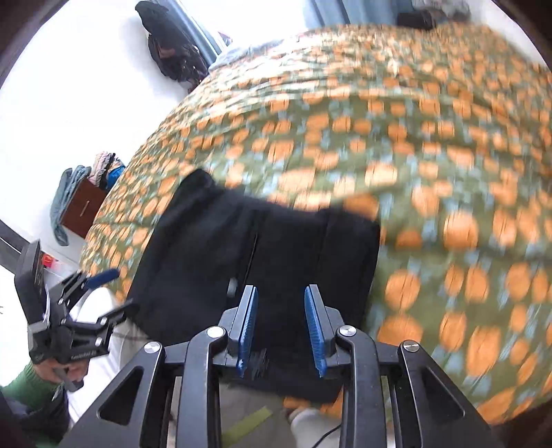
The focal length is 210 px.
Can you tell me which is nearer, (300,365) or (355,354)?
(355,354)

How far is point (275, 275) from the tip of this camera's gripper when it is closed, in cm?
7.2

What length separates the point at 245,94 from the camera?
545 millimetres

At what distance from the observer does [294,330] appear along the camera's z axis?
0.622 feet

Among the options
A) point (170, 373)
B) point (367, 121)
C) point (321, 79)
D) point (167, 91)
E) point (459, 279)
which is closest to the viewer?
point (170, 373)

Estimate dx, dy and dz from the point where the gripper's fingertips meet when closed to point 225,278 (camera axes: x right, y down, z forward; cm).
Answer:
(-5.8, 0.8, 8.7)

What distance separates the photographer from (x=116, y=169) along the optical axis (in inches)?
53.01

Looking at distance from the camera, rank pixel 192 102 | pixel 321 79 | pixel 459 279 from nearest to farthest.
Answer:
pixel 459 279 < pixel 321 79 < pixel 192 102

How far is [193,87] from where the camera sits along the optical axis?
211.1 centimetres

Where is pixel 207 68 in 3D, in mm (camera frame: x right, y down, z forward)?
(-876, -2033, 1854)

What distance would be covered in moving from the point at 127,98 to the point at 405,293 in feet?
8.72

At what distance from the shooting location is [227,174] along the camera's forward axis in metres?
0.36

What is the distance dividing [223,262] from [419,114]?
1.353 feet

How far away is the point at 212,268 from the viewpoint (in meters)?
0.23

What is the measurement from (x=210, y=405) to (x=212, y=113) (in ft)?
2.19

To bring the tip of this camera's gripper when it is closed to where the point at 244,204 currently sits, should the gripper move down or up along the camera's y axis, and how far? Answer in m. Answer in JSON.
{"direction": "up", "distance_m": 0.074}

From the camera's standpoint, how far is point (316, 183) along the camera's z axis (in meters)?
0.29

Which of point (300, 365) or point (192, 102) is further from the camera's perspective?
point (192, 102)

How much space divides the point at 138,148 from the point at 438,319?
100.60 inches

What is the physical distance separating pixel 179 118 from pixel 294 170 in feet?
2.21

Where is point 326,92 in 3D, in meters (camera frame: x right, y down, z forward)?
(0.101, -0.310, 0.370)

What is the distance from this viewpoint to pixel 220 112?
0.51 metres

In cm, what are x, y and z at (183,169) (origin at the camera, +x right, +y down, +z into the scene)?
(-22.6, -15.8, 44.5)

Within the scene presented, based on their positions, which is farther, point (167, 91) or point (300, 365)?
point (167, 91)

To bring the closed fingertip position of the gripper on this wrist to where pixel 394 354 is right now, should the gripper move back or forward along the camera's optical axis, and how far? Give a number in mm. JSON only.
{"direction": "back", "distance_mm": 63}

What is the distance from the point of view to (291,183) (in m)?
0.31

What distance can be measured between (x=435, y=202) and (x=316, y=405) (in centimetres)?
26.7
